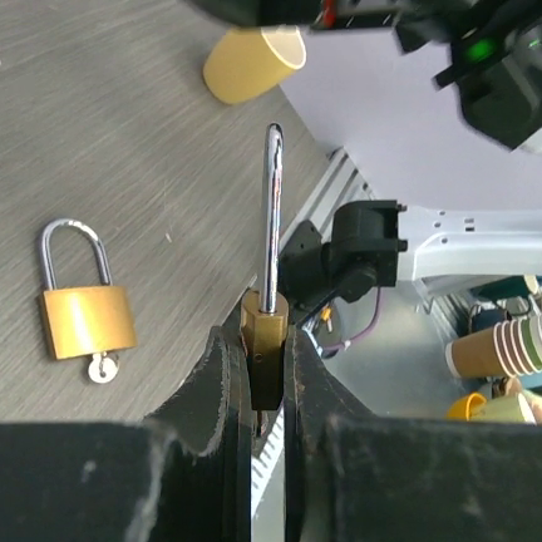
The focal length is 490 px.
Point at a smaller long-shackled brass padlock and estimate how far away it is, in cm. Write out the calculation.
Location: (88, 320)
Endpoints: (64, 219), (103, 382)
Size in the image = √((103 − 64)² + (382 − 219)²) = 168 px
Real size ≈ 13.1 cm
Depth = focal length × real size / size in the image = 490 × 13.1 / 168 = 38.2 cm
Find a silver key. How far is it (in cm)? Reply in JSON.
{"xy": [104, 366], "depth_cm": 36.6}
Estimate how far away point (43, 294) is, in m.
0.346
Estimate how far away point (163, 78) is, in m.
0.527
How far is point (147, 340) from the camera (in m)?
0.412
